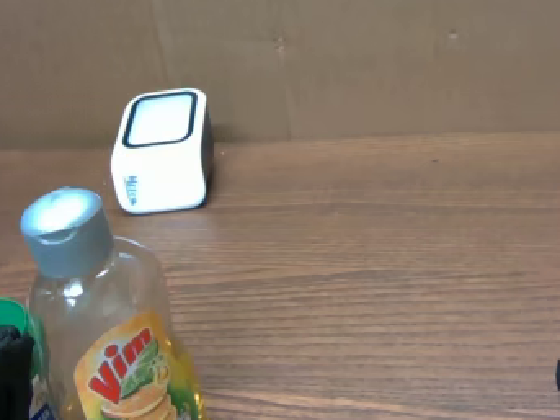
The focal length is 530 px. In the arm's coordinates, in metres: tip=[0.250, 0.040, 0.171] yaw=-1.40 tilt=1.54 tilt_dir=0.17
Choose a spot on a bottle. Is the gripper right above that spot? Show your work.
Bottle: pixel (118, 375)
Where the gripper would land: below the picture
Offset right in the picture ≈ -0.095 m
Offset up in the picture ≈ 0.092 m
Picture right, in the arm's axes = (cos(yaw), sin(yaw)) = (cos(-1.40), sin(-1.40)) = (0.170, -0.985)
Picture up, in the arm's axes = (-sin(yaw), cos(yaw)) = (0.985, 0.170)
Move = offset right × picture right + offset up × picture up = -0.095 × (0.170, -0.985) + 0.092 × (0.985, 0.170) = (0.074, 0.109) m
Goal = tip + move = (0.250, 0.040) + (0.074, 0.109) = (0.324, 0.149) m
Distance to move = √(0.074² + 0.109²) = 0.132 m
Lined up (within 0.02 m)? 0.132 ≥ 0.02, so no
